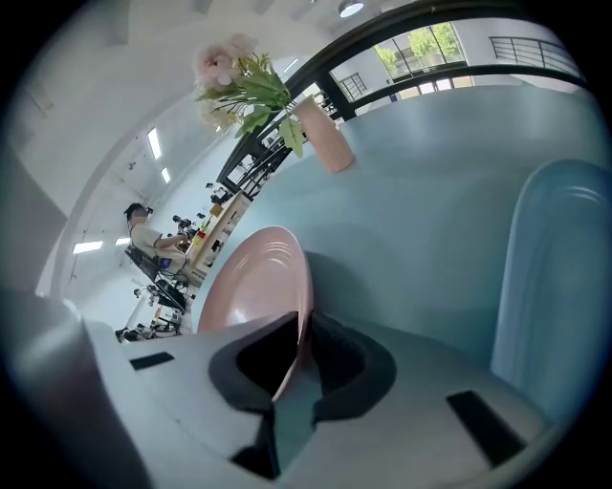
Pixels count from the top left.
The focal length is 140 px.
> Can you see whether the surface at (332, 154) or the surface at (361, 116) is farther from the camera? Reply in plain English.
In terms of distance to the camera, between the surface at (332, 154) and the surface at (361, 116) the larger belongs to the surface at (361, 116).
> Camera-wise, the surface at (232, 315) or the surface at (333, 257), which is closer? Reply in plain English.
The nearer to the camera, of the surface at (232, 315) and the surface at (333, 257), is the surface at (333, 257).
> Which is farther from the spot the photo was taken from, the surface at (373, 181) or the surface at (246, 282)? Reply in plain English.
Depth comparison of the surface at (373, 181) and the surface at (246, 282): the farther is the surface at (246, 282).
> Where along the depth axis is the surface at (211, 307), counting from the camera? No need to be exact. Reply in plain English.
In camera coordinates, the surface at (211, 307) has a depth of 20 centimetres.
